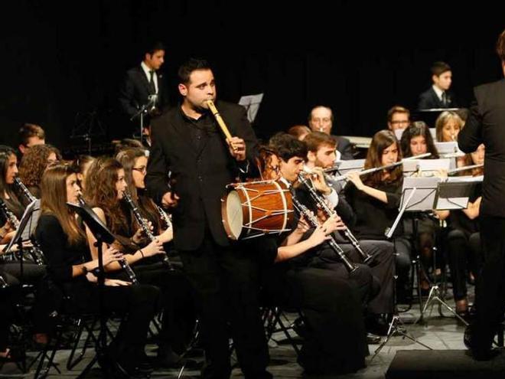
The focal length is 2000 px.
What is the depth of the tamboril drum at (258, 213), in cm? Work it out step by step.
Edge pixels: (221, 212), (295, 212)
True span ≈ 34.3 cm
Apparent span = 295 - 221 = 74 px
Distance from the camera = focal length × true span / apparent span = 2000 × 34.3 / 74 = 927.0 cm
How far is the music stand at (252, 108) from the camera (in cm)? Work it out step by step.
Edge pixels: (261, 92), (250, 122)
True span ≈ 30.9 cm
Apparent span = √((261 - 250)² + (122 - 92)²) = 32 px
Distance from the camera = focal length × true span / apparent span = 2000 × 30.9 / 32 = 1931.2 cm
